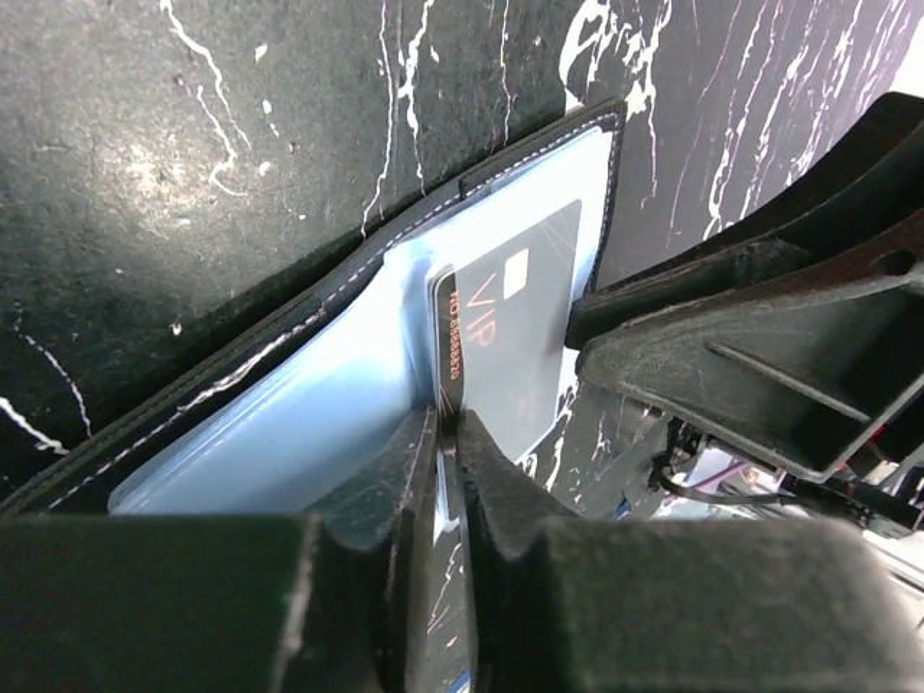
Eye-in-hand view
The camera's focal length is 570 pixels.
<question>What forward advance puts the fingertips level with the black VIP credit card, in centimetres? Answer in a sentence.</question>
<answer>For the fingertips to be even with the black VIP credit card, the arm must advance 1.8cm.</answer>
<question>How far do the fingertips need to slide left or right to match up with the card holder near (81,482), in centimetres? Answer in a sentence.</question>
<answer>To be in line with the card holder, the fingertips should slide 5.4cm left.</answer>
<question>How far off is the card holder from whoever took this picture, in centimetres? Answer in a sentence.</question>
<answer>Looking through the camera, the card holder is about 8.5cm away.</answer>
<question>How far to the side of the end effector does the black VIP credit card lie, in centimetres? Answer in a sentence.</question>
<answer>The sideways correction needed to align the end effector with the black VIP credit card is 1.4cm right.</answer>
